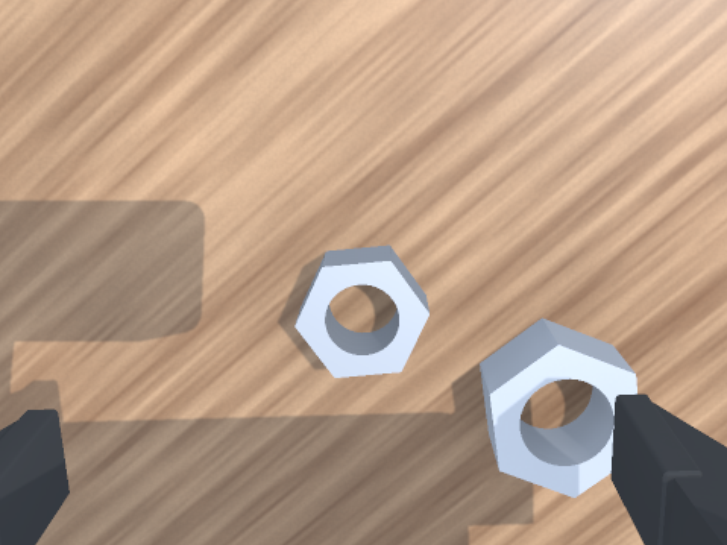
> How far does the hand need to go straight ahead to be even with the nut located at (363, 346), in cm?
approx. 2.9cm
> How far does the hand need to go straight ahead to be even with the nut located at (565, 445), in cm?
approx. 2.9cm
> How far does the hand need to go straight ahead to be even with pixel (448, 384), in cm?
approx. 3.8cm
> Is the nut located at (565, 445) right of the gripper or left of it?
right
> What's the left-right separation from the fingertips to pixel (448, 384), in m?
right: 0.024m
